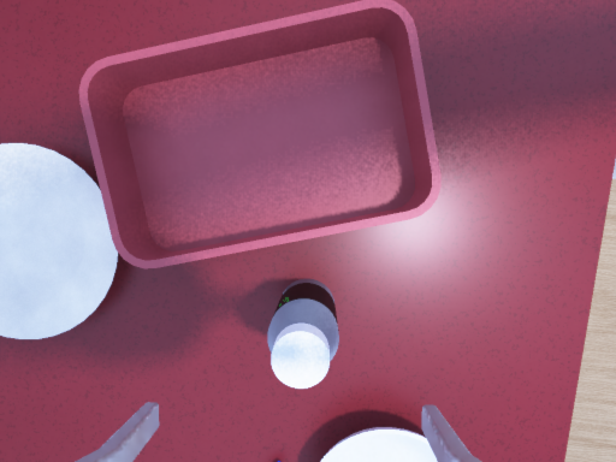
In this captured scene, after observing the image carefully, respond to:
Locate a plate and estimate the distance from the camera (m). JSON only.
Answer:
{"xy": [49, 243], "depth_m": 0.295}

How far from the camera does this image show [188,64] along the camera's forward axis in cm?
26.1

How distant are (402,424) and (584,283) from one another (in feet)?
0.569

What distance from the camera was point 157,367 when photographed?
0.998 ft

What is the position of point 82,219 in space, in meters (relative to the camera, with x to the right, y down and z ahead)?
(-0.169, -0.009, 0.290)

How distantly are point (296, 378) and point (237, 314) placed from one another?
0.113 metres

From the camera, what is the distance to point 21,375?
1.013 feet

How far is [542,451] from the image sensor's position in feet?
0.982

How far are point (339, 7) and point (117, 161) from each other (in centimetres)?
17.6

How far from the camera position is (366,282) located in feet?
0.961

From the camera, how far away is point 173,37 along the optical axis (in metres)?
0.283

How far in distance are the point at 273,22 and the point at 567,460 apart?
49.52 inches

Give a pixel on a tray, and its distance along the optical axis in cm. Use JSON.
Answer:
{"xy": [262, 134], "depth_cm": 28.3}

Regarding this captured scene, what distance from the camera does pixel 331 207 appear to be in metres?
0.286

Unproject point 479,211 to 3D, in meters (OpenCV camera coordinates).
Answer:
(0.127, -0.015, 0.286)

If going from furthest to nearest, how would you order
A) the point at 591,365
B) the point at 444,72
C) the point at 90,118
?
the point at 591,365, the point at 444,72, the point at 90,118

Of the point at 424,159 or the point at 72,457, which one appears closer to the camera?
the point at 424,159

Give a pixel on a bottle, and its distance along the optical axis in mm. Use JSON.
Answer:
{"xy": [303, 333], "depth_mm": 195}

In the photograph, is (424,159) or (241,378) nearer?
(424,159)

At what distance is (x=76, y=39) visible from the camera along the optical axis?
11.23 inches
